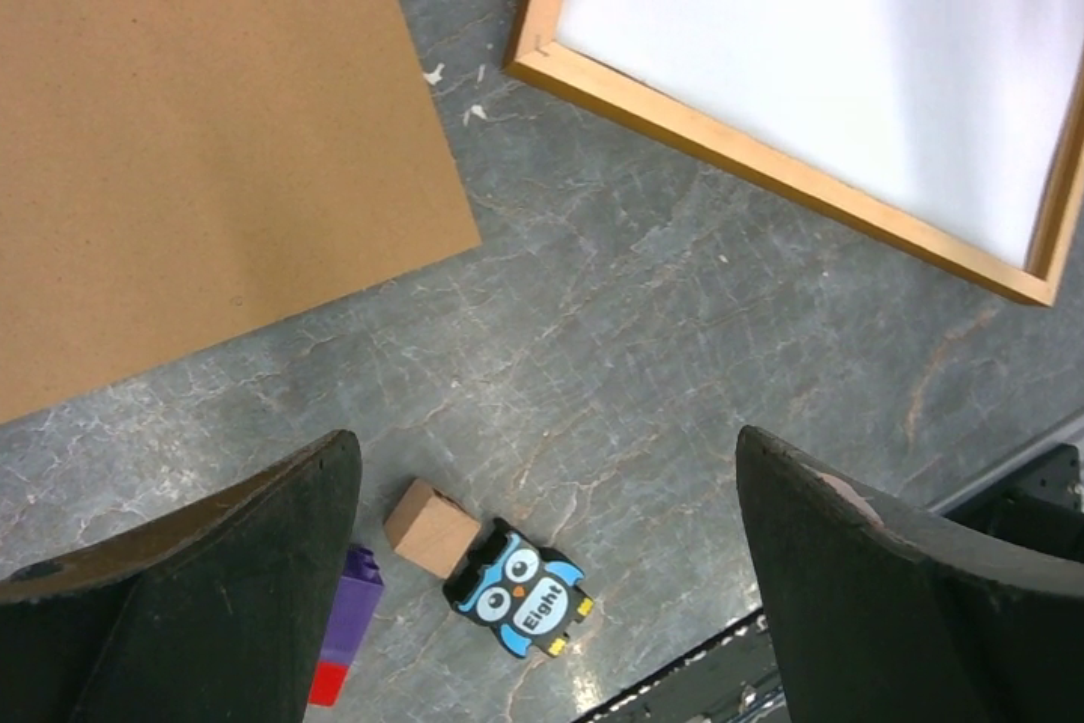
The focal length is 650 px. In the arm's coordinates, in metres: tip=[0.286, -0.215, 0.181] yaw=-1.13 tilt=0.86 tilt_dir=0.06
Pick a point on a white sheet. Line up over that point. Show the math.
White sheet: pixel (908, 91)
Spot straight below the gripper: (403, 372)
Error right in the picture ≈ 0.321 m
Error up in the picture ≈ 0.166 m
Picture right, in the arm's axes = (cos(yaw), sin(yaw)) = (cos(-1.13), sin(-1.13)) = (0.427, -0.904)
Picture up, in the arm's axes = (-sin(yaw), cos(yaw)) = (0.904, 0.427)
Move = error right × picture right + error up × picture up = 0.321 × (0.427, -0.904) + 0.166 × (0.904, 0.427) = (0.287, -0.219) m
Goal = tip + move = (0.286, -0.215) + (0.287, -0.219) = (0.573, -0.434) m
Distance to move = √(0.287² + (-0.219)²) = 0.361 m
Lined up to begin with (within 0.02 m)? 0.361 ≥ 0.02, so no
